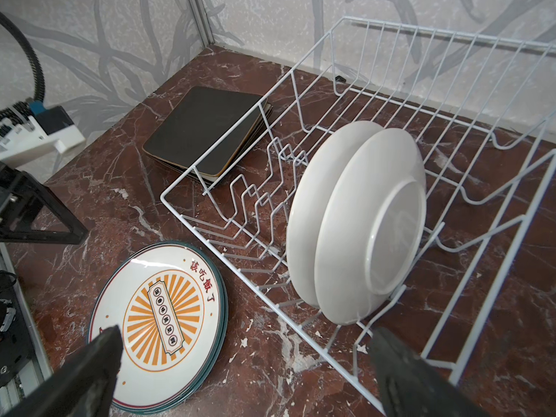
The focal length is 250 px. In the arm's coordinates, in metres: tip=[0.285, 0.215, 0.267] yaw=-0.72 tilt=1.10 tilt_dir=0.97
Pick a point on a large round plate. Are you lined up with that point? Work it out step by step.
Large round plate: pixel (163, 297)
Where the gripper would land if it went straight down: (292, 371)
Offset right in the picture ≈ -0.179 m
Offset up in the picture ≈ 0.092 m
Picture right, in the arm's axes = (cos(yaw), sin(yaw)) = (cos(-0.72), sin(-0.72)) = (0.752, -0.659)
Picture up, in the arm's axes = (-sin(yaw), cos(yaw)) = (0.659, 0.752)
Move = offset right × picture right + offset up × picture up = -0.179 × (0.752, -0.659) + 0.092 × (0.659, 0.752) = (-0.074, 0.187) m
New position = tip + move = (0.285, 0.215) + (-0.074, 0.187) = (0.211, 0.402) m
Distance to move = √((-0.074)² + 0.187²) = 0.201 m
Lined up (within 0.02 m)? 0.201 ≥ 0.02, so no
